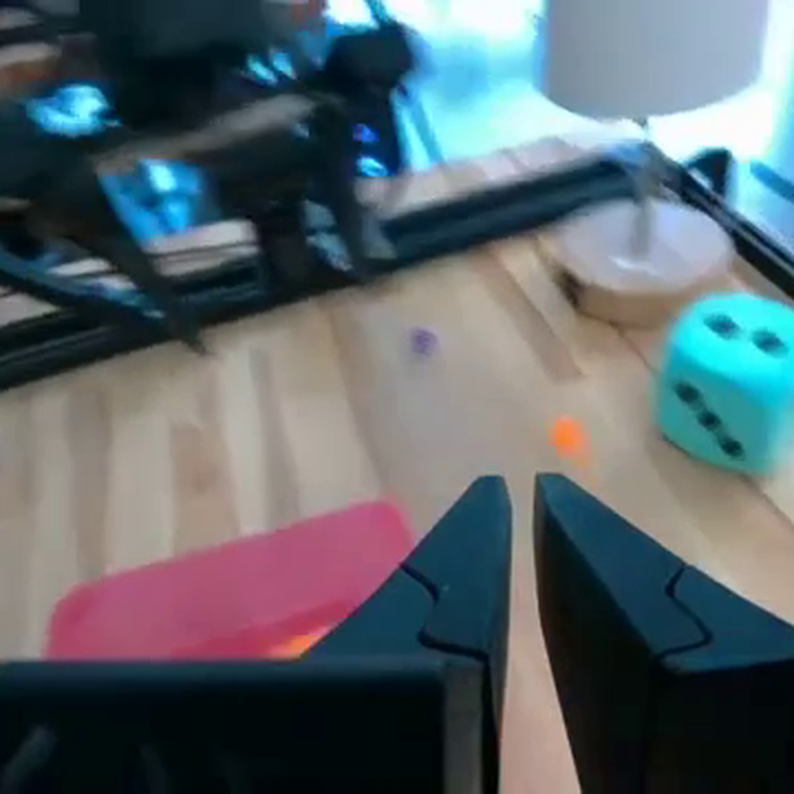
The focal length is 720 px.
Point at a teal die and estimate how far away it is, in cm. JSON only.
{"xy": [748, 349], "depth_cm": 42.0}
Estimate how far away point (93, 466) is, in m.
0.531
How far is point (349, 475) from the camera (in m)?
0.493
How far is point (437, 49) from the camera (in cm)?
350.9
